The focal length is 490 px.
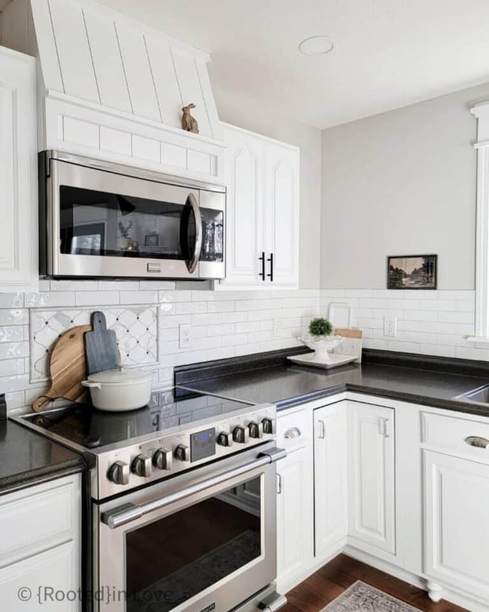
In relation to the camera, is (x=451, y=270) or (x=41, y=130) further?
(x=451, y=270)

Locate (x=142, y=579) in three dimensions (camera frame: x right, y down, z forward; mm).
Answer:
(-342, 917, 1648)

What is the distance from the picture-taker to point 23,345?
6.65 feet

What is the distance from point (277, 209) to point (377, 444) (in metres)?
1.37

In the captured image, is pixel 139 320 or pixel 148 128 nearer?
pixel 148 128

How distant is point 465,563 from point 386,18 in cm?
241

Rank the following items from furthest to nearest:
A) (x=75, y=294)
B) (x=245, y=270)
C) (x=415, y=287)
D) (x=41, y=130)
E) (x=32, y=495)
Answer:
(x=415, y=287) > (x=245, y=270) > (x=75, y=294) > (x=41, y=130) > (x=32, y=495)

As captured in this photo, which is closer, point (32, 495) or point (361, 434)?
point (32, 495)

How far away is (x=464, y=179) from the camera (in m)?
2.85

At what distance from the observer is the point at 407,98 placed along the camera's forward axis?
297cm

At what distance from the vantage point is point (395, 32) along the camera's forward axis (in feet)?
7.20

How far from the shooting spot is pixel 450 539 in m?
2.26

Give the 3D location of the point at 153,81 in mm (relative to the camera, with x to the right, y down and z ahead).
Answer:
(-388, -958, 2104)

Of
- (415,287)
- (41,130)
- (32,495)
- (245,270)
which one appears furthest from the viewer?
(415,287)

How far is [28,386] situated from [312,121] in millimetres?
2496

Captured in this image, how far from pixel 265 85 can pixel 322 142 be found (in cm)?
91

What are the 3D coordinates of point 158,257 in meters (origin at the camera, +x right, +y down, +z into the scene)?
(-0.35, -0.20, 2.02)

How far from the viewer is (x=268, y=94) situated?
9.57 ft

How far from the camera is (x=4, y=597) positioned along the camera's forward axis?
138 cm

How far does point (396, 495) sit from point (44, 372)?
178 centimetres

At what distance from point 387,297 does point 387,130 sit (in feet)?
3.56

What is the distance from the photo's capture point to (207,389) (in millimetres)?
2537

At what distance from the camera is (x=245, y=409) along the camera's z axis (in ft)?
6.83
